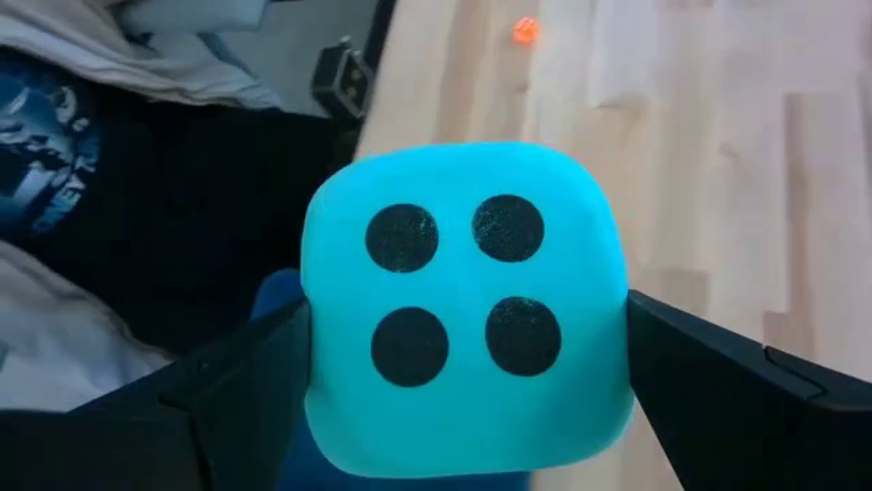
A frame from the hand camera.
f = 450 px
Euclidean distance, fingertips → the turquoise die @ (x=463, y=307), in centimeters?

1.0 centimeters

